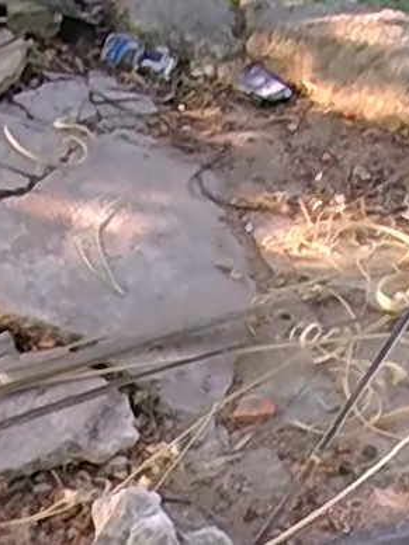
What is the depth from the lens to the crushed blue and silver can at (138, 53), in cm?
164.7
